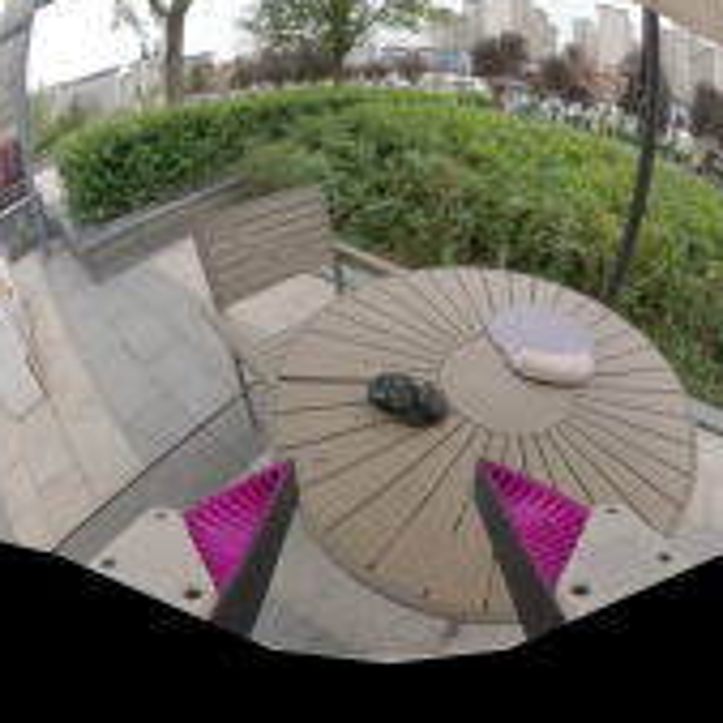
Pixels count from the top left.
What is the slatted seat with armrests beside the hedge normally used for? It is normally used for a person to sit on.
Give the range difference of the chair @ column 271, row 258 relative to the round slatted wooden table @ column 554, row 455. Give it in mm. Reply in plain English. 675 millimeters behind.
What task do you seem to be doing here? I seem to be about to move the computer mouse, probably onto the mouse pad.
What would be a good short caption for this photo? Gripper over a round outdoor patio table
